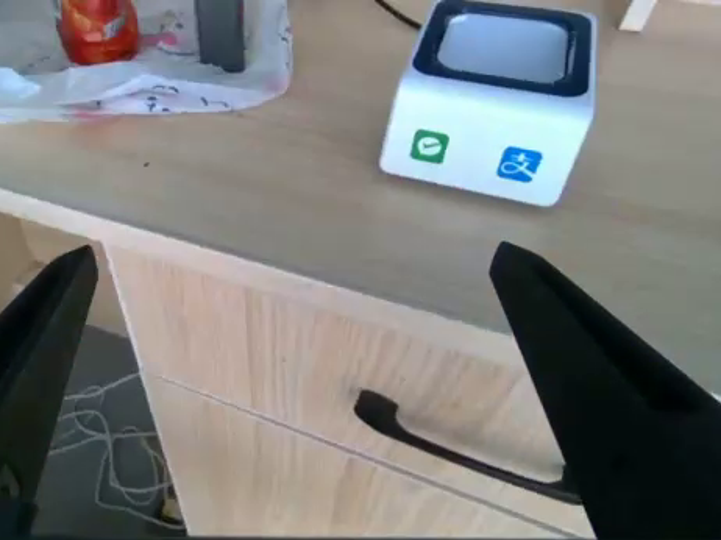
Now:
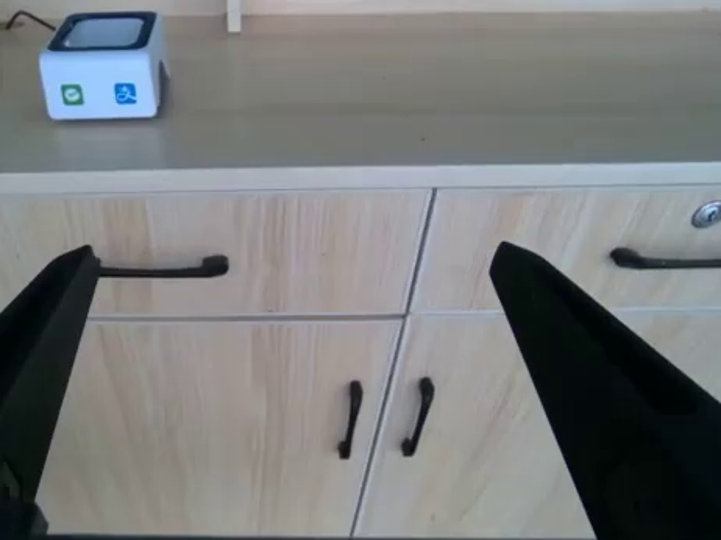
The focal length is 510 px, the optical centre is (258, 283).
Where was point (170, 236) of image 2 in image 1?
[529, 421]
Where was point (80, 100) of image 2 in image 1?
[438, 157]
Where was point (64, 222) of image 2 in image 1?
[373, 353]
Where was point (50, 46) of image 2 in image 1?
[418, 61]
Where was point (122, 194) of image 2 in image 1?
[490, 356]
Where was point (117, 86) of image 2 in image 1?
[511, 151]
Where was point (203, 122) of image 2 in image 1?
[635, 238]
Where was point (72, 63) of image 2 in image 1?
[452, 100]
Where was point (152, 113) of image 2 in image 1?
[549, 202]
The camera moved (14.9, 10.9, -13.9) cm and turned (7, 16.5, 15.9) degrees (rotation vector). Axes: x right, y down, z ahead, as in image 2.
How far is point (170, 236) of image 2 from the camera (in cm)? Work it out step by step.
Match in image 1: (529, 421)
Lens distortion: small
Without the rotation = (529, 421) rotated by (-7, -16.5, -15.9) degrees = (401, 415)
Shift in x = 401 - 170 = 231 px
Pixels from centre = 401 - 258 = 143 px
Depth = (focal length · move right - pixels from centre · move ahead) / shift = (510 · 14.9 - 143 · (-13.9)) / 231 = (7599 - (-1987.7)) / 231 = 9586.7 / 231 = 41.5 cm
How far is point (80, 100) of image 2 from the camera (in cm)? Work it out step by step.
Match in image 1: (438, 157)
Lens distortion: small
Without the rotation = (438, 157) rotated by (-7, -16.5, -15.9) degrees = (254, 204)
Shift in x = 254 - 80 = 174 px
Pixels from centre = 254 - 258 = -4 px
Depth = (focal length · move right - pixels from centre · move ahead) / shift = (510 · 14.9 - (-4) · (-13.9)) / 174 = (7599 - 55.6) / 174 = 7543.4 / 174 = 43.4 cm
